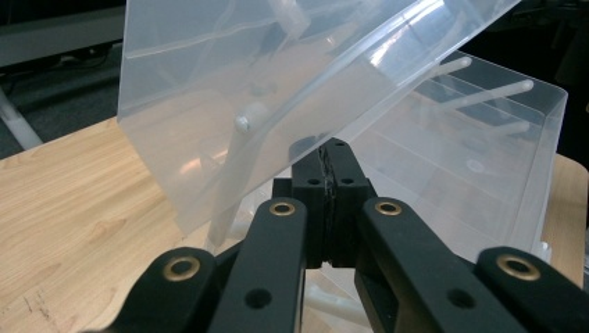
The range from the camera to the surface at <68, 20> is 136.2 centimetres.
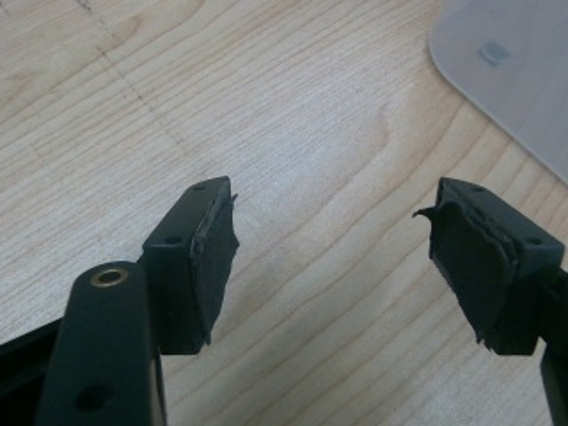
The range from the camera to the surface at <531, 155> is 13.9 centimetres.
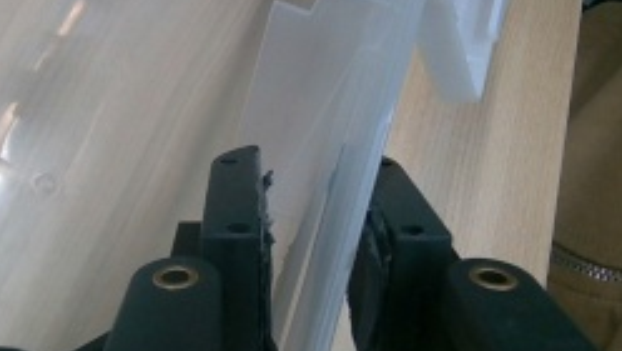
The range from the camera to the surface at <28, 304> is 15.0 centimetres.
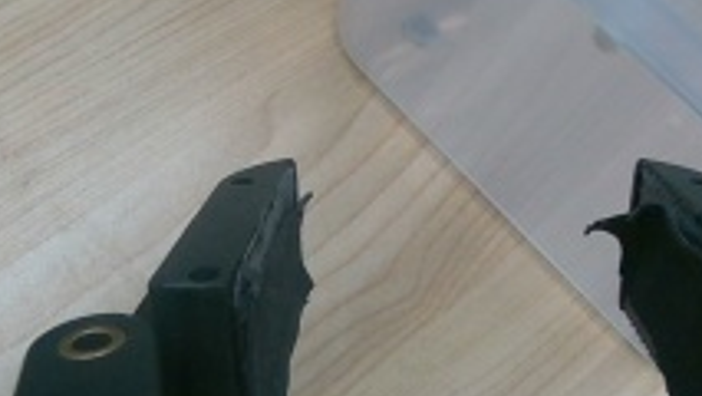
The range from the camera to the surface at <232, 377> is 8.0 centimetres.
